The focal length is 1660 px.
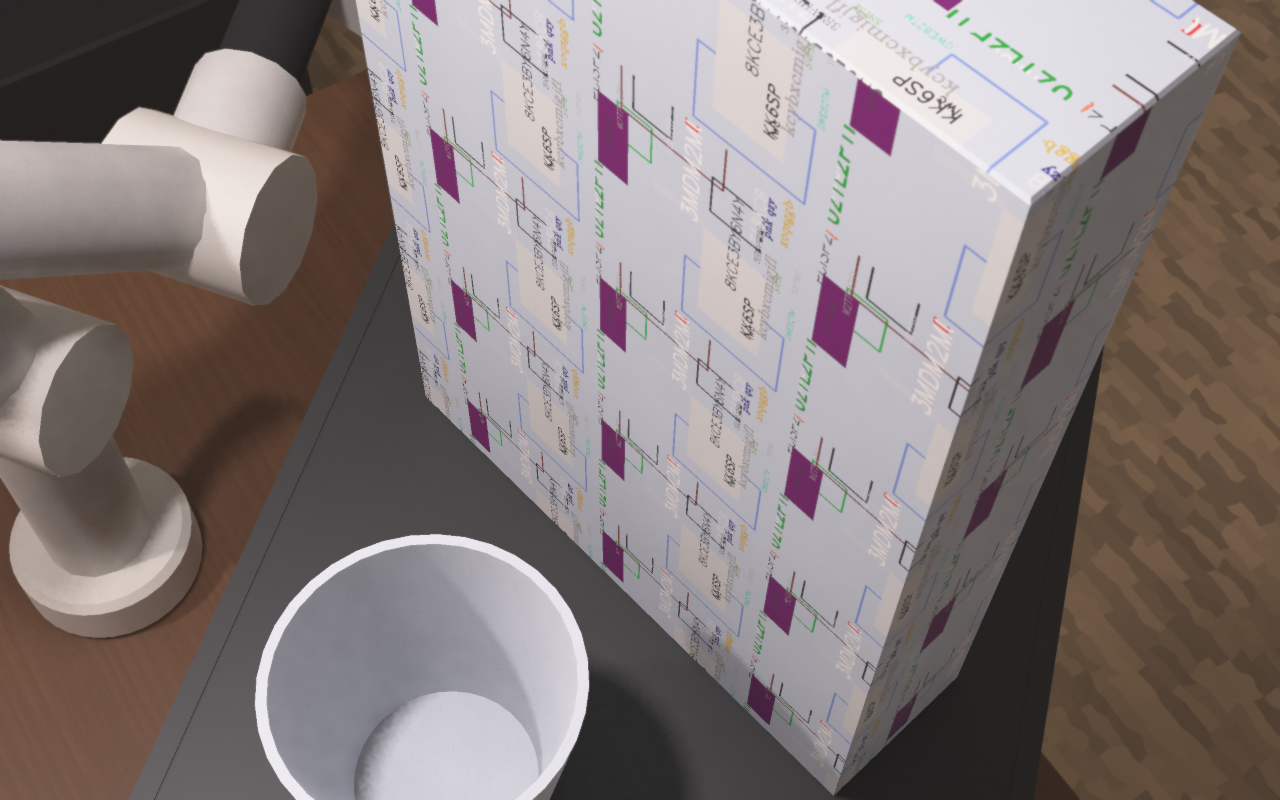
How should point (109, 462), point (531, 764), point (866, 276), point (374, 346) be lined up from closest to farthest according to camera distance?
point (866, 276), point (531, 764), point (374, 346), point (109, 462)

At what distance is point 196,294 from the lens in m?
0.98

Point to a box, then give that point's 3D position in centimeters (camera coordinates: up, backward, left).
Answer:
(783, 297), at (2.2, -35.1, -3.0)

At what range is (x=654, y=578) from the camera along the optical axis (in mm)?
519

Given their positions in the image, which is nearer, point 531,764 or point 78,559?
point 531,764

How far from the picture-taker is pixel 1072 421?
58.8 centimetres

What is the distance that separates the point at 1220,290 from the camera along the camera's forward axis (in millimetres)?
1970

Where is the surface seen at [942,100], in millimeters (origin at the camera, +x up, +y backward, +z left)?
(51, -282, -51)

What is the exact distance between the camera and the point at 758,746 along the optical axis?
52.2 cm

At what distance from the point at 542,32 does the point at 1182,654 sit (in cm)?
151.4

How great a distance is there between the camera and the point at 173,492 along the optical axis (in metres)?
0.87

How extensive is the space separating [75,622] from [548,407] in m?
0.44

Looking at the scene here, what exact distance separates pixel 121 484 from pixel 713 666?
395 mm

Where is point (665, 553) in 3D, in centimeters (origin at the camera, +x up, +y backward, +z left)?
(-4.6, -49.8, -0.8)

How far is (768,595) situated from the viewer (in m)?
0.46

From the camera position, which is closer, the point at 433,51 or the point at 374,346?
the point at 433,51

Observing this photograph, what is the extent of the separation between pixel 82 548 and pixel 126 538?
2.3cm

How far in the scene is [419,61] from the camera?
0.42 metres
